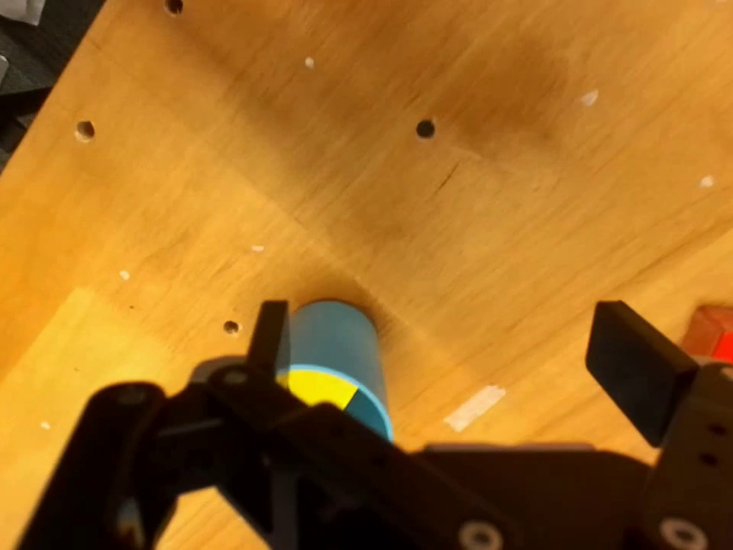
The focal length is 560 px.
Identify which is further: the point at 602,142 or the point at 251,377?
the point at 602,142

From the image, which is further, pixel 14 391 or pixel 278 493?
pixel 14 391

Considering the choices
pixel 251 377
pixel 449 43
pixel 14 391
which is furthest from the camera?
pixel 14 391

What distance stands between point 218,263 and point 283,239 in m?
0.04

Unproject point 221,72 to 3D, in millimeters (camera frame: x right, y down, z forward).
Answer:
(-74, -103, 284)

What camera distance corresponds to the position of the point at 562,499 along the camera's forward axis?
0.09 meters

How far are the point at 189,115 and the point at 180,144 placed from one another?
1.7 centimetres

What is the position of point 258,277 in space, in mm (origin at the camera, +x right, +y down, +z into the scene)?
(-64, 2, 331)

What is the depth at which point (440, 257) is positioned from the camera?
1.043 ft

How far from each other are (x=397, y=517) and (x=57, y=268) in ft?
1.09

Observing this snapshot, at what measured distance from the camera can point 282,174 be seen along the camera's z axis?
304mm

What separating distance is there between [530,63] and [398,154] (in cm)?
7.6

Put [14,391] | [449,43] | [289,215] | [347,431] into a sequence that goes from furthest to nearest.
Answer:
1. [14,391]
2. [289,215]
3. [449,43]
4. [347,431]

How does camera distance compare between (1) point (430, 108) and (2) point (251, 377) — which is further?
(1) point (430, 108)

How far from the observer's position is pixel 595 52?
10.66 inches

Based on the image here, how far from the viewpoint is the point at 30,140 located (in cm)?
30.7

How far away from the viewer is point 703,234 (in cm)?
30.4

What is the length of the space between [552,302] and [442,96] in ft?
0.43

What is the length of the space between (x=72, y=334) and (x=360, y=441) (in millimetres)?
328

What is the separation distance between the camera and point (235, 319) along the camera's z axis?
0.34 meters

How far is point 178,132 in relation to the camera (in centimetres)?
29.8

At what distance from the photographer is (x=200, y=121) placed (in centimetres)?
29.5

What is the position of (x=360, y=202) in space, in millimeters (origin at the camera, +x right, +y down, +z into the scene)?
(-3, -40, 307)
